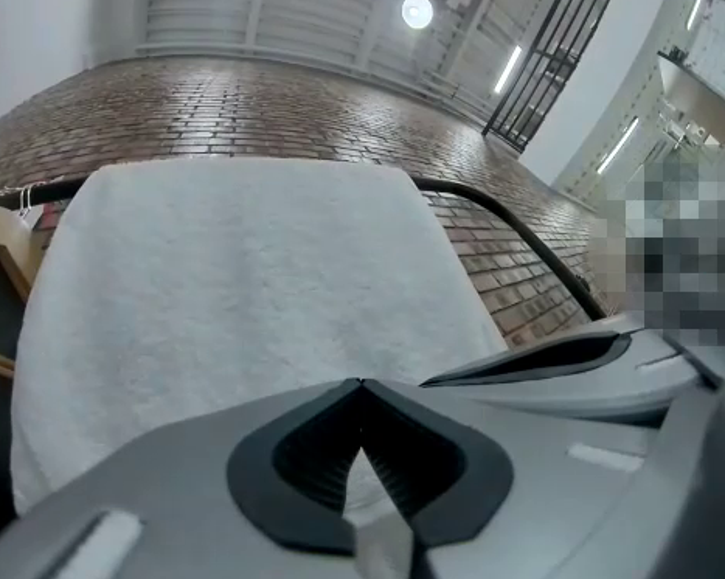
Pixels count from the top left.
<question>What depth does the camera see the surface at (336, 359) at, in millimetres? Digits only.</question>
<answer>154</answer>
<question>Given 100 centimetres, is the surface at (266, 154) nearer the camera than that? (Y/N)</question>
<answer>Y</answer>
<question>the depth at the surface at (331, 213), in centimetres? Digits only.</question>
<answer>22.1</answer>
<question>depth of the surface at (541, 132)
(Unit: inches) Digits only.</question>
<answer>88.8</answer>
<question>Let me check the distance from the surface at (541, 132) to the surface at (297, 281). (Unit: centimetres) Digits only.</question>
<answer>379.0</answer>
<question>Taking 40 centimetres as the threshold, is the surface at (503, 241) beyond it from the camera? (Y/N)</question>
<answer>Y</answer>
